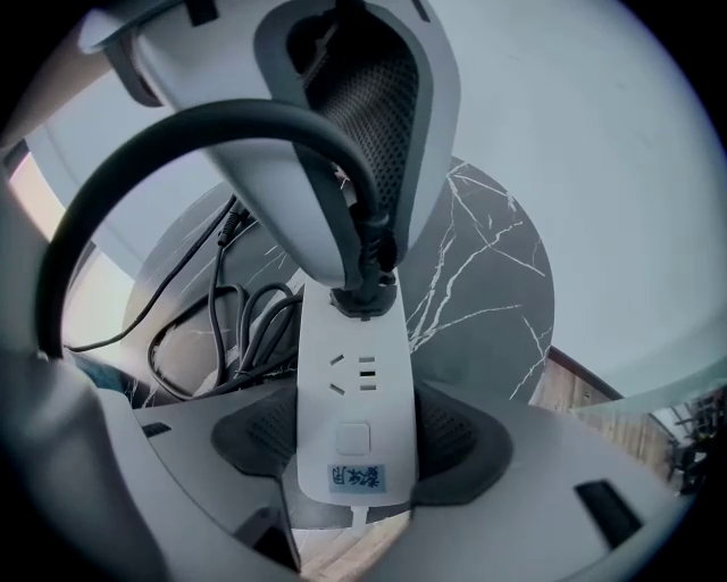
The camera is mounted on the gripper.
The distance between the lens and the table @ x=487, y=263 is 143 millimeters.
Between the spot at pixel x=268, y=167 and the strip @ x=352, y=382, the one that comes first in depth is the spot at pixel x=268, y=167.
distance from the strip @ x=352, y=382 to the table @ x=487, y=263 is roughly 158 millimeters
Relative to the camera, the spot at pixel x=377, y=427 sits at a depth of 66 millimeters.
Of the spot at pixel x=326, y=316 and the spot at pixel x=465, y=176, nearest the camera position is the spot at pixel x=326, y=316.
